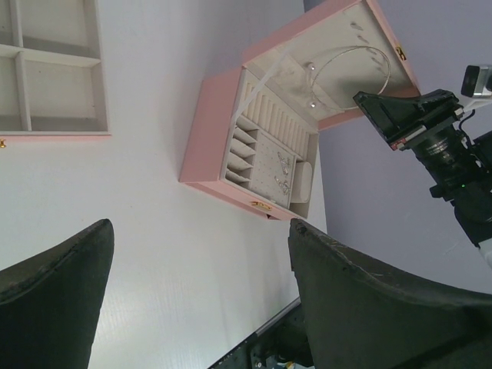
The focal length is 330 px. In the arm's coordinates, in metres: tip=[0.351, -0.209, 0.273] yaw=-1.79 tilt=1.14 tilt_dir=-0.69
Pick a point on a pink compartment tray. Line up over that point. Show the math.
Pink compartment tray: at (101, 84)
Where the gripper would land: (24, 215)
Offset right in the image: about 0.070 m
Offset up in the image: about 0.147 m
Image right, in the arm's axes = (cos(yaw), sin(yaw)) = (cos(-1.79), sin(-1.79)) = (-0.217, -0.976)
Image up, in the arm's axes = (-sin(yaw), cos(yaw)) = (0.976, -0.217)
Move = offset right * image right + offset up * image up = 0.070 * (-0.217, -0.976) + 0.147 * (0.976, -0.217) = (0.128, -0.100) m
New position = tip + move = (0.351, -0.209) + (0.128, -0.100) = (0.479, -0.309) m
Length of the move = sqrt(0.128^2 + (-0.100)^2) = 0.162 m
Already lined up (within 0.02 m)? 0.162 >= 0.02, so no
